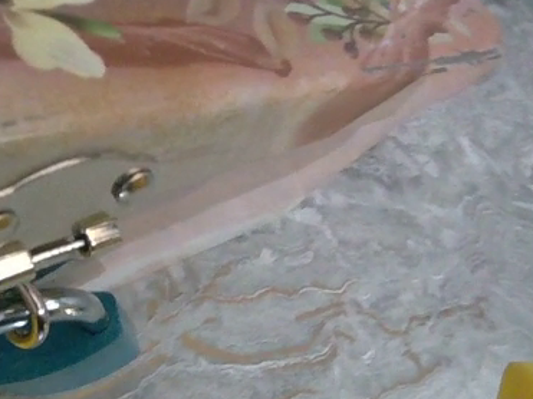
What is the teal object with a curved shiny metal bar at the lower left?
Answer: A padlock
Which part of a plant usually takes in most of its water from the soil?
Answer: The roots usually take in most of a plant's water.
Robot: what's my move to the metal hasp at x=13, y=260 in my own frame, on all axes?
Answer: 26 millimetres to the left, 36 millimetres up and 16 millimetres back in the hand's frame.
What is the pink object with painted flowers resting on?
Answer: It is resting on a grey marbled surface.
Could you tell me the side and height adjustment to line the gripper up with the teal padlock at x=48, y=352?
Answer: It needs 29 millimetres to the left and 13 millimetres up.
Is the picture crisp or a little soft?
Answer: A little soft
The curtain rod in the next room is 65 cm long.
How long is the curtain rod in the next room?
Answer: The curtain rod is 65 cm long.
